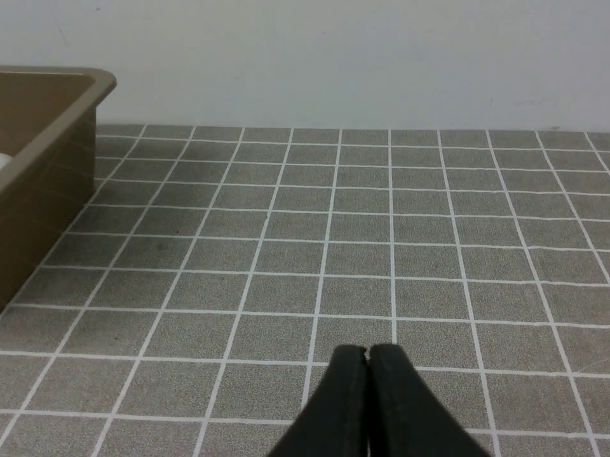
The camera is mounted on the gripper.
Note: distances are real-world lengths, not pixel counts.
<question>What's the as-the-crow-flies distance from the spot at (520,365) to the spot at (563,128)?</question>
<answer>33.9 cm</answer>
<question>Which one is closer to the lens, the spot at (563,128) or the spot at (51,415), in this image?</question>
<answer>The spot at (51,415)</answer>
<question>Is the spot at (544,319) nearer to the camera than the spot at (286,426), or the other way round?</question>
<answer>The spot at (286,426)</answer>
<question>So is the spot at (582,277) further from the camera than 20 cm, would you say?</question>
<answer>Yep</answer>
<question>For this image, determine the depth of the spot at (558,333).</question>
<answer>33.5 cm</answer>
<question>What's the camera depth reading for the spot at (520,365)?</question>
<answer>31.6 cm</answer>
